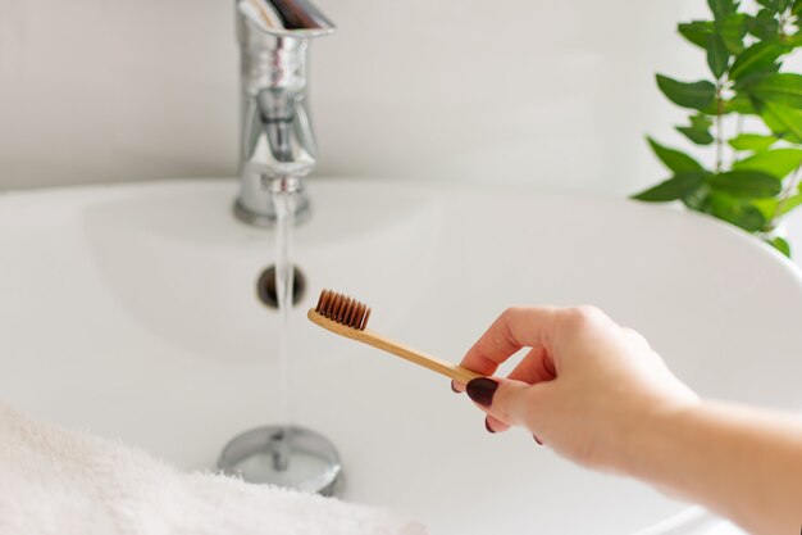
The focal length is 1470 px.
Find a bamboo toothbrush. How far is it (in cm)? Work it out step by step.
Location: (356, 323)
Endpoints: (318, 304), (469, 380)
Span in pixels = sqrt((469 - 318)^2 + (380 - 304)^2) = 169 px
Actual span: about 8.5 cm
Distance = focal length * actual span / span in pixels = 1470 * 8.5 / 169 = 73.9 cm
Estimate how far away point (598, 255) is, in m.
0.939
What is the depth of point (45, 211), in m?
0.903
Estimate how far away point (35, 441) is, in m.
0.696
